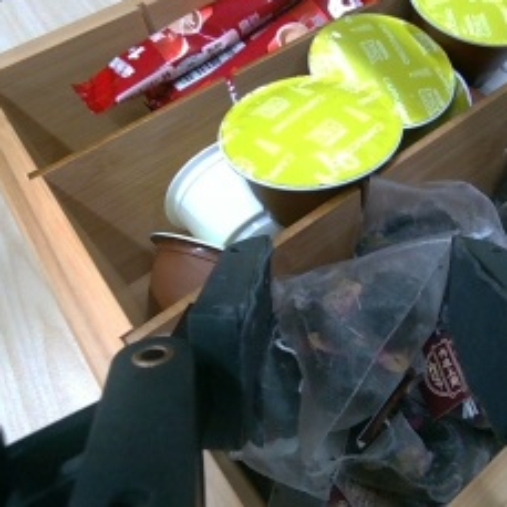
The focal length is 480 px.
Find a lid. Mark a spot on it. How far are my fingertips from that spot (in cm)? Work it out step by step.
Where the fingertips would meet: at (356, 268), depth ≈ 11.2 cm
Lid: at (368, 49), depth ≈ 17.2 cm
Forward = object depth − fingertip depth = 17.2 − 11.2 = 6.0 cm
Right of the fingertips ≈ 0.9 cm
Down from the fingertips ≈ -7.5 cm
Total distance = √(forward² + right² + down²) = √(6.0² + 0.9² + (-7.5)²) = 9.6 cm
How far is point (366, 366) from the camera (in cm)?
10.7
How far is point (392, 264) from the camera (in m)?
0.107
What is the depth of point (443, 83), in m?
0.171
